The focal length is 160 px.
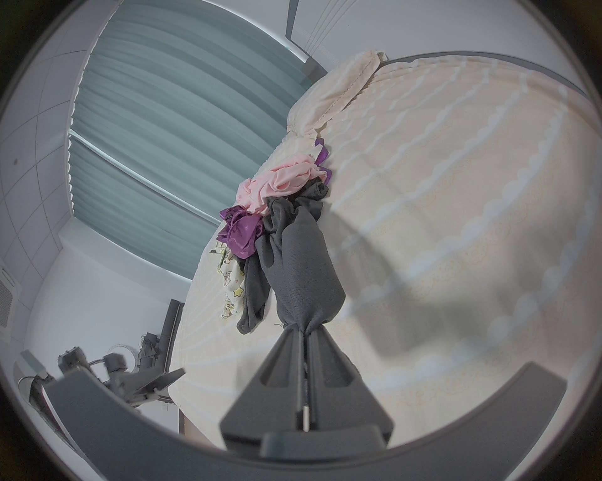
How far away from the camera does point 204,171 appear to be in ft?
4.578

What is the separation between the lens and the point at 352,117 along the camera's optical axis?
0.365m

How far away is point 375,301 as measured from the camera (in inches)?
5.64

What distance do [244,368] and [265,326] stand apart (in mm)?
100

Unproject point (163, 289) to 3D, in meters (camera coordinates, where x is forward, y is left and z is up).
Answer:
(2.130, 2.255, -0.801)

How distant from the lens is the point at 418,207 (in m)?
0.148

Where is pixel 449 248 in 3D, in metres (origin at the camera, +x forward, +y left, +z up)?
(0.109, -0.129, -0.007)

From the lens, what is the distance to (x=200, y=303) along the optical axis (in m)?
0.732

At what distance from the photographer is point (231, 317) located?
0.376m

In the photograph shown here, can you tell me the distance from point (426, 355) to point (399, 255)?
9.3 cm

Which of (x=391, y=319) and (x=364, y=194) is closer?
(x=391, y=319)

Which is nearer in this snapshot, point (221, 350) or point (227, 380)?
point (227, 380)

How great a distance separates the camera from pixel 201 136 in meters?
1.163

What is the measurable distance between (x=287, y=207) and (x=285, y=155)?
53.3 centimetres

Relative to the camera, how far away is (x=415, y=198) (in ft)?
0.507

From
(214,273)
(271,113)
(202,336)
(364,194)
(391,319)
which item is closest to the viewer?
(391,319)

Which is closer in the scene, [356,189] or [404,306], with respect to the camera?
[404,306]

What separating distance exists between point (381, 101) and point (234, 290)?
0.568 meters

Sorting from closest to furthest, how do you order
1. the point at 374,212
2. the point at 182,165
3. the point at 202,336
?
the point at 374,212
the point at 202,336
the point at 182,165

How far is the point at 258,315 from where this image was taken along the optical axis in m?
0.269

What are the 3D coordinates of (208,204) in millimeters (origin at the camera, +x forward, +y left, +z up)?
(1651, 1036, 408)

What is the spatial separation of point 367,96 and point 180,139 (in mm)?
1595

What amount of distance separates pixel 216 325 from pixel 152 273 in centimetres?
276.2
